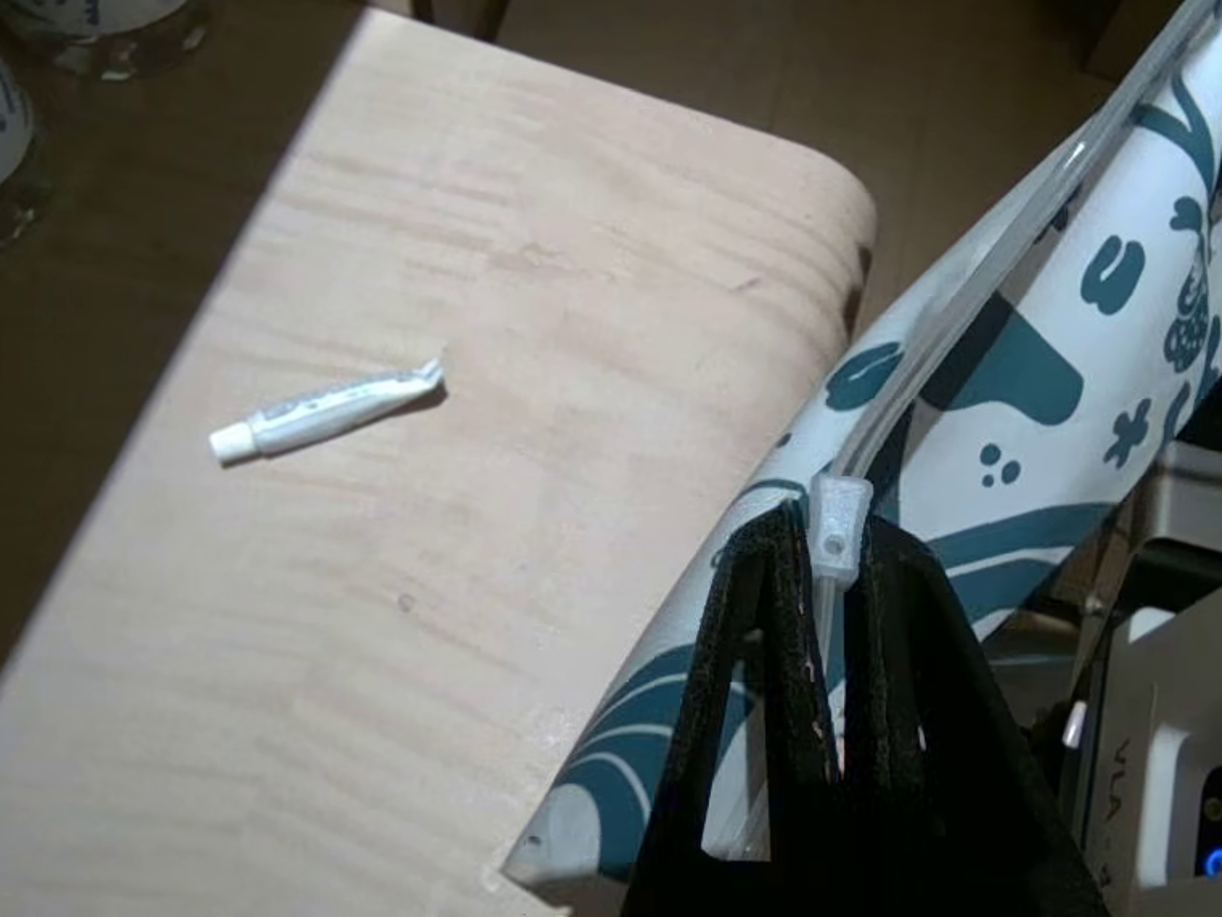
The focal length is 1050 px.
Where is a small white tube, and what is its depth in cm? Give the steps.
Location: (306, 419)
Endpoints: (211, 449), (441, 377)
Apparent size = √((441 - 211)² + (449 - 377)²) = 241 px
True size ≈ 7.1 cm
Distance = focal length · true size / apparent size = 1050 · 7.1 / 241 = 30.9 cm
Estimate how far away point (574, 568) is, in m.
0.33
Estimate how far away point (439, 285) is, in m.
0.35
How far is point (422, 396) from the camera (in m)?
0.34
